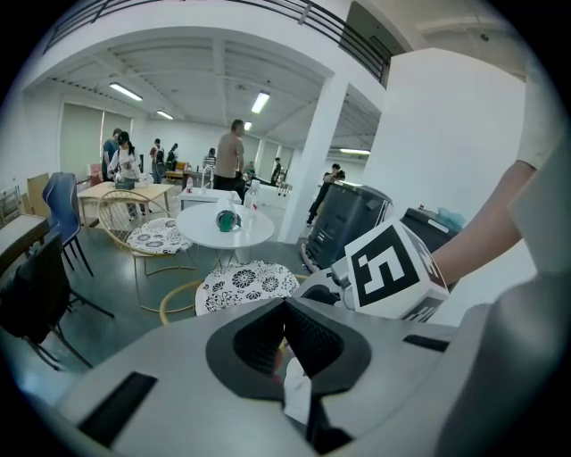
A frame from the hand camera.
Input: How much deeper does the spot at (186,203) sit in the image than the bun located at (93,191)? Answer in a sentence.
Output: I can't tell, because I don't see any bun.
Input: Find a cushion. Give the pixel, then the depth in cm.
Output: (245,284), 55.1 cm
